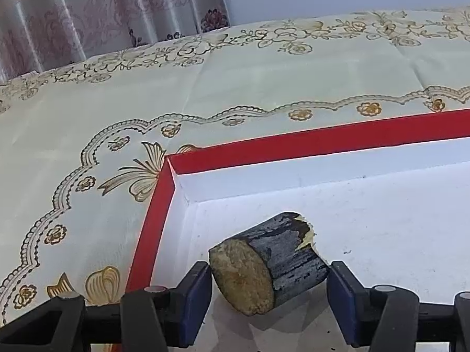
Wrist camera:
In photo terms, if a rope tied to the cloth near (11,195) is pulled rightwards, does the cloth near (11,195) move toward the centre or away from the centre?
toward the centre
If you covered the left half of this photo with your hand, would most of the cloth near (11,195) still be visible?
no
